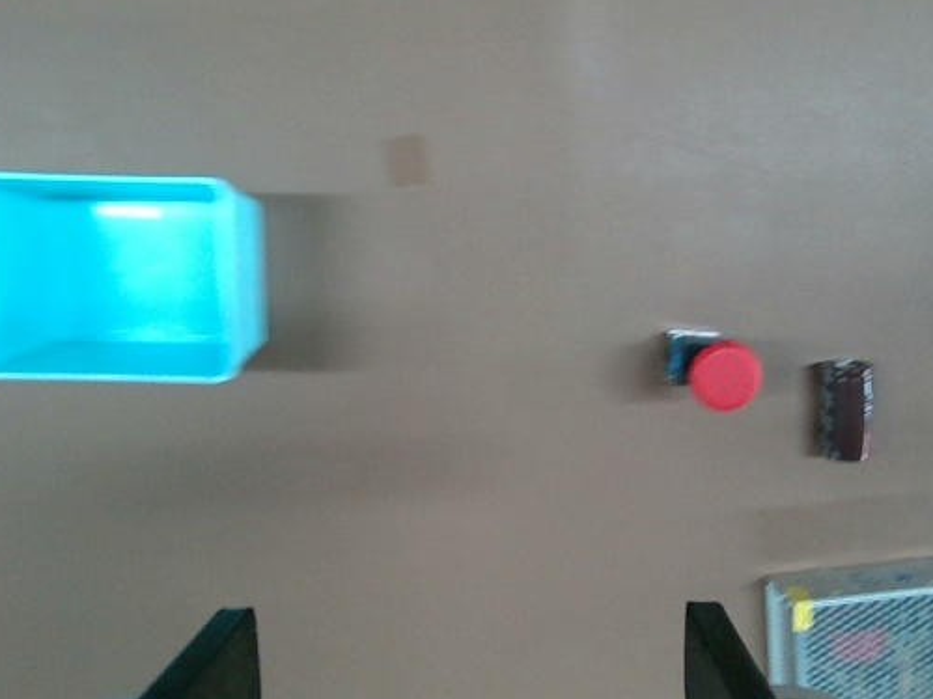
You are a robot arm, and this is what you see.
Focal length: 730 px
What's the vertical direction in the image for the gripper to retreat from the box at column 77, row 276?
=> down
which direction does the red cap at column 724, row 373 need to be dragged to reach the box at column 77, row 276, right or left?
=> left
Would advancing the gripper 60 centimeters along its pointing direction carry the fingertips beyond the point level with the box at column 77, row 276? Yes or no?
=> yes
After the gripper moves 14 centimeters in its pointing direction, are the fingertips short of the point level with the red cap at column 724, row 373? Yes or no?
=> yes
